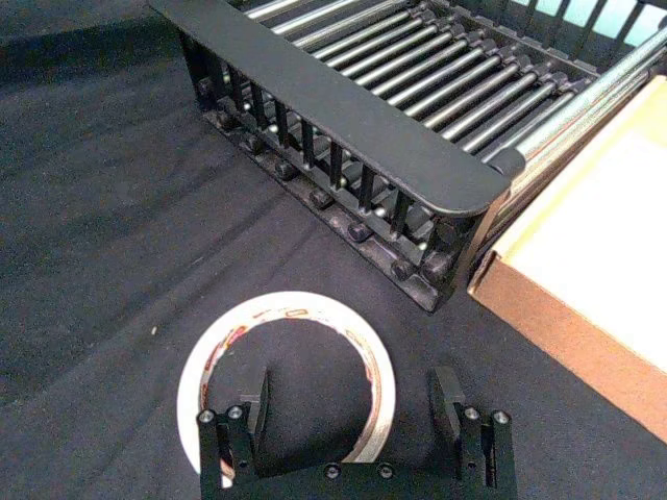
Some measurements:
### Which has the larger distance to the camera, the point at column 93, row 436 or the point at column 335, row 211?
the point at column 335, row 211

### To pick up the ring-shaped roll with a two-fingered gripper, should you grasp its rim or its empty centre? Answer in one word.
Rim

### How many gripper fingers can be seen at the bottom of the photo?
There are two gripper fingers.

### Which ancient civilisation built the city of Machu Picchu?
Machu Picchu was built by the Inca.

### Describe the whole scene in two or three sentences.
A white roll of tape lies flat on a dark cloth, close to a black gripper. Behind it is a black rack with shiny metal rods, and a brown cardboard box sits at the right.

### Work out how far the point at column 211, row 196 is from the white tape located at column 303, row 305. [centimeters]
approximately 10.1 centimeters

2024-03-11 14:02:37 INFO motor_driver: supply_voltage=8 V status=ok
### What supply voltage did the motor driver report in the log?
The motor driver reported a supply voltage of 8 V.

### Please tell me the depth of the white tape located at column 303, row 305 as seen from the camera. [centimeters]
approximately 20.1 centimeters

